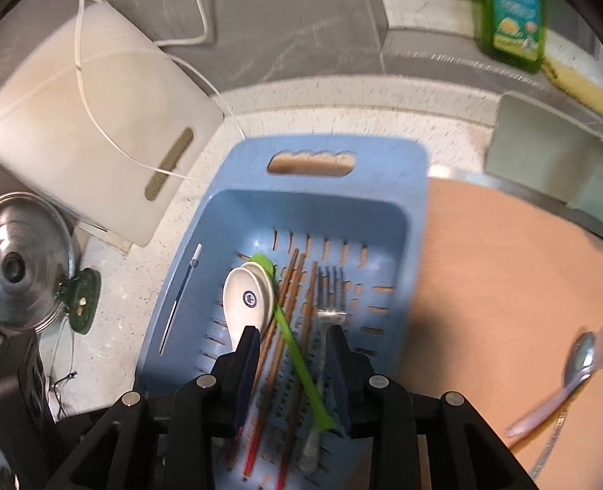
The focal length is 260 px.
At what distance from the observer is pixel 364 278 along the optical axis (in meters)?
0.21

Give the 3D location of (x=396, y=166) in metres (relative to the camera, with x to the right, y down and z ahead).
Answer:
(0.066, -0.056, 0.165)

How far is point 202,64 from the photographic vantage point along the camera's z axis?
12.59 inches

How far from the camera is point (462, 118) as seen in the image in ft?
0.83

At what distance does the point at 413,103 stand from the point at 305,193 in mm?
228

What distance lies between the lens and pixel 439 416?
56mm

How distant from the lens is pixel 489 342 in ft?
0.46

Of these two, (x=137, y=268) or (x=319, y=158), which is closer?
(x=319, y=158)

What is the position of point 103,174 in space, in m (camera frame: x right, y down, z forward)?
(-0.266, -0.103, 0.261)

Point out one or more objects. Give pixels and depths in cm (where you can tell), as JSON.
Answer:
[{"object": "white ceramic spoon", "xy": [245, 298], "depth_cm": 20.8}, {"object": "pink spoon", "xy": [547, 406]}, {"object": "metal spoon", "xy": [576, 368]}, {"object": "wooden board", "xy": [498, 269], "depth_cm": 15.8}, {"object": "white cutting board", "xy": [84, 120]}, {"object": "green soap bottle", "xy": [510, 17]}]

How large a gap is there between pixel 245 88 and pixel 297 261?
311 millimetres

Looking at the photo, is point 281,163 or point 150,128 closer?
point 281,163

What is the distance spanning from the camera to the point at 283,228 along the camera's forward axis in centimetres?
24.1

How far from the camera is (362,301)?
8.03 inches

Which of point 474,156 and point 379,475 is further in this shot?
point 474,156

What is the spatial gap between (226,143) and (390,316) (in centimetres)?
36.6

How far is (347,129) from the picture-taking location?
0.31m

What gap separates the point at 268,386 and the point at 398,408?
0.17 metres
